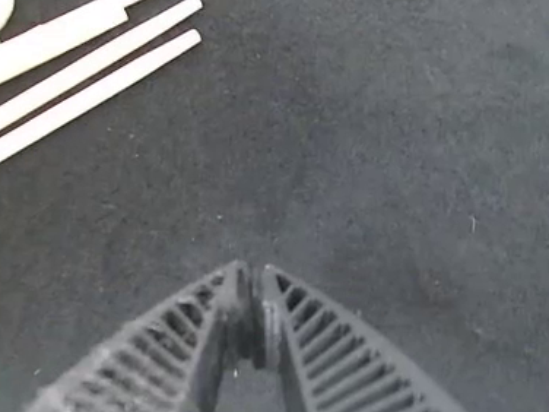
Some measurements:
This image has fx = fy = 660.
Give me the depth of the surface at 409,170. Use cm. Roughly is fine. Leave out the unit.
19

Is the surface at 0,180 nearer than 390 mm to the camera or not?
yes

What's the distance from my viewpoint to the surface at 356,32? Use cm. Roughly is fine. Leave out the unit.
21

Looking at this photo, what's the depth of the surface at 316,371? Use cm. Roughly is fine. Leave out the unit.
10

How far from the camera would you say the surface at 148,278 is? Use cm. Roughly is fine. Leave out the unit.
18

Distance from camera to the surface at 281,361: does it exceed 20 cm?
no

